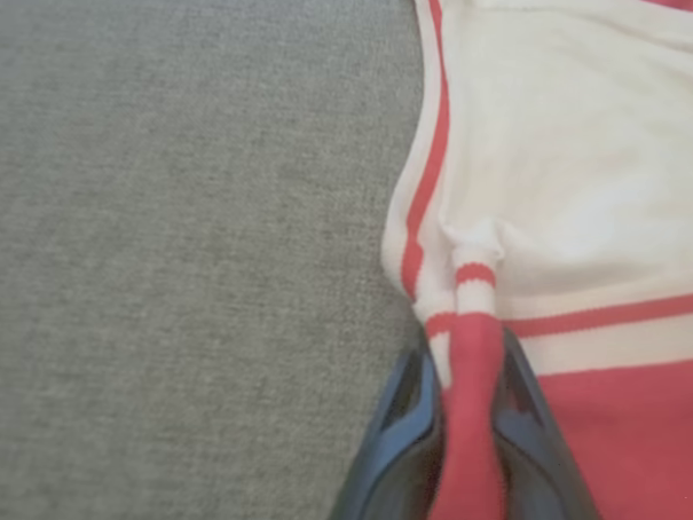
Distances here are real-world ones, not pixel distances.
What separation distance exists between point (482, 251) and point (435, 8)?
0.301 ft

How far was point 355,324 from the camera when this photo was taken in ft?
0.349

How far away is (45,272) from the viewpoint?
117 mm

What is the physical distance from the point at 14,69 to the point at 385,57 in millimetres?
91

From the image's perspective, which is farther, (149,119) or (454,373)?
(149,119)

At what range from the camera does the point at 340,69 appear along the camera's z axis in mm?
152

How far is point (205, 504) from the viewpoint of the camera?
91 millimetres

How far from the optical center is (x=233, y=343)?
106mm

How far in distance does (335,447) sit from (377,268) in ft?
0.119

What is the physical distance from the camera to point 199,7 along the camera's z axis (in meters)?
0.171

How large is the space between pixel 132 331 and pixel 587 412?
81 millimetres

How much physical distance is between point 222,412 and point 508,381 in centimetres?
4.8

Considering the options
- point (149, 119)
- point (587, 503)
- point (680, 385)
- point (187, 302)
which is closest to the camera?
point (587, 503)

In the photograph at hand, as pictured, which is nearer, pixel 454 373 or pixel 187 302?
pixel 454 373

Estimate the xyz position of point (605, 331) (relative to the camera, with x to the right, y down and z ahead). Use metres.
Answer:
(0.046, 0.013, 0.094)

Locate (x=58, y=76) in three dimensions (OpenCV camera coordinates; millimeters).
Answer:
(-69, -44, 153)

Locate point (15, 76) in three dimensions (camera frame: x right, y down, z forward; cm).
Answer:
(-7.9, -4.4, 15.4)

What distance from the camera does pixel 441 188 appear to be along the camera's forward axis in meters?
0.118

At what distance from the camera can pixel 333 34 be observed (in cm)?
16.1

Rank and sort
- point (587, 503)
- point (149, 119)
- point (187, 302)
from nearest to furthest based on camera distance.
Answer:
point (587, 503) → point (187, 302) → point (149, 119)

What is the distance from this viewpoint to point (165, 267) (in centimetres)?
11.6

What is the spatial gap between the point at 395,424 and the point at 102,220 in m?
0.078

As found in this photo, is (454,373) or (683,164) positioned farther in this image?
(683,164)
